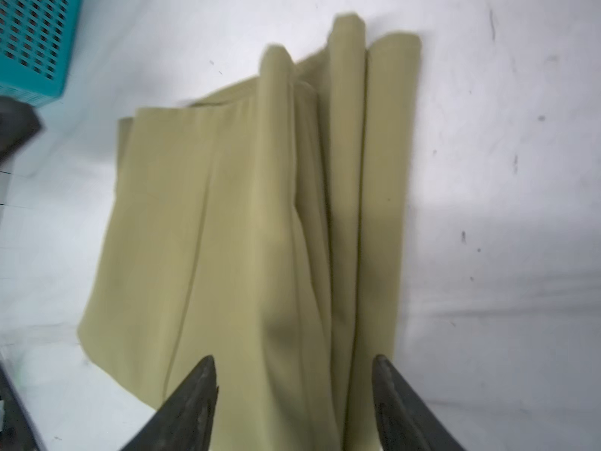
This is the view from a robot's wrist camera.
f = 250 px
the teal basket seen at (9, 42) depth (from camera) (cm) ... 30.1
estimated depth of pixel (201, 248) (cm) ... 15.2
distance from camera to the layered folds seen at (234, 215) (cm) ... 14.3
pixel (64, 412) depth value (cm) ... 25.3
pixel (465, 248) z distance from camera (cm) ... 10.5
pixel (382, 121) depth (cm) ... 11.9
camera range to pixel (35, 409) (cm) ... 28.8
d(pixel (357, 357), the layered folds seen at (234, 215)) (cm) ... 9.2
